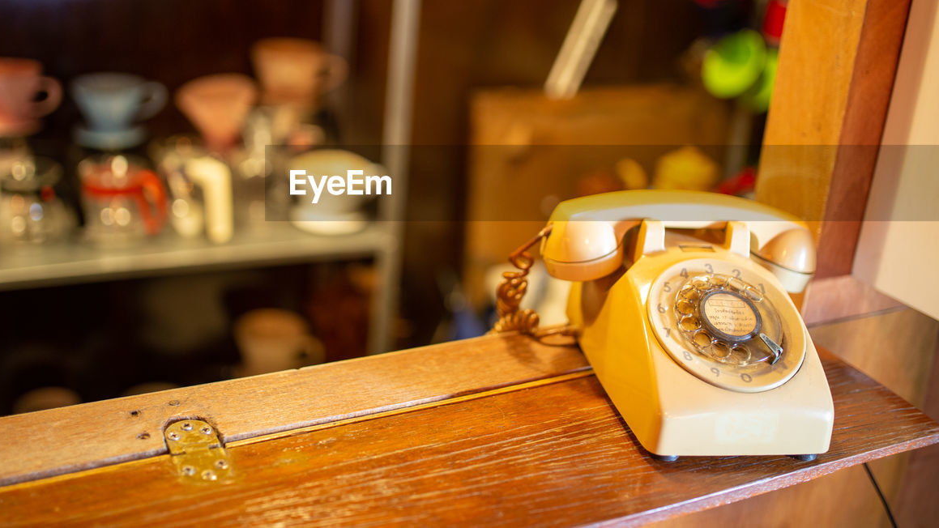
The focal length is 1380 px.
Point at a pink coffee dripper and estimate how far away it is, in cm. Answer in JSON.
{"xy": [217, 107], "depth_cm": 173.8}
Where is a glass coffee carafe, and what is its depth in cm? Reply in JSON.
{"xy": [121, 199], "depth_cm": 169.0}
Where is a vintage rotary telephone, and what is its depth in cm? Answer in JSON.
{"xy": [689, 317], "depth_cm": 106.0}
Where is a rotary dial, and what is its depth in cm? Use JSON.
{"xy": [727, 324], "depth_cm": 105.8}
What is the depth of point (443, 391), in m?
1.066
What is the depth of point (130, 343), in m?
1.921
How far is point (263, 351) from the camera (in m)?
1.841
